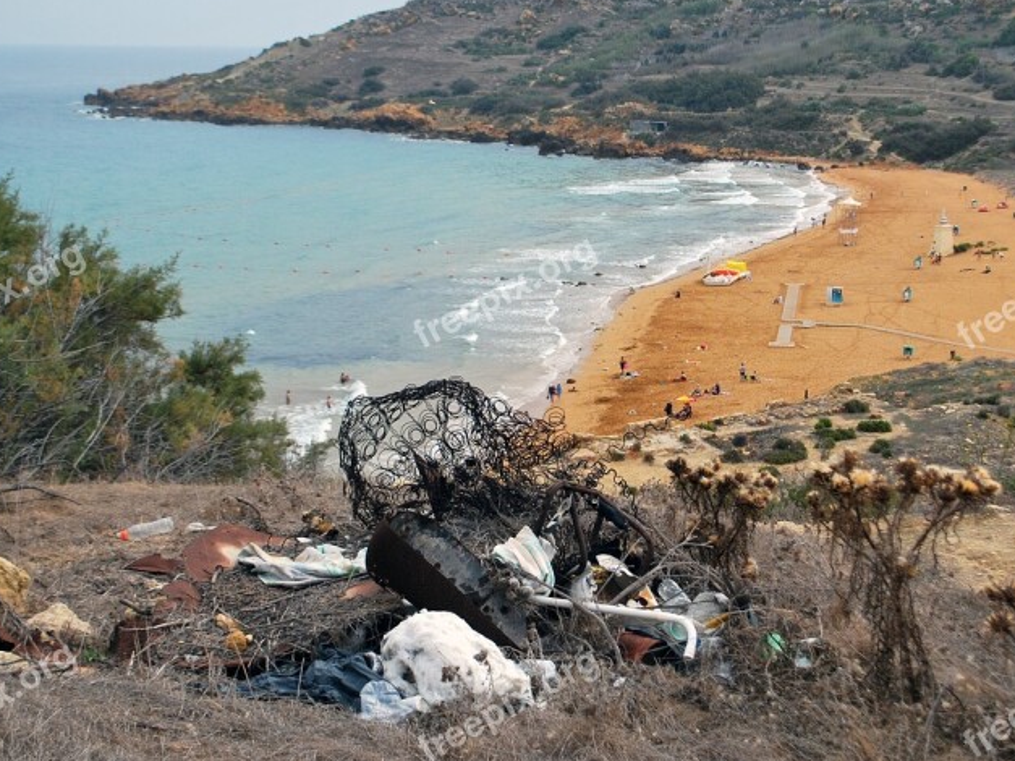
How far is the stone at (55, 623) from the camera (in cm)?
523.0
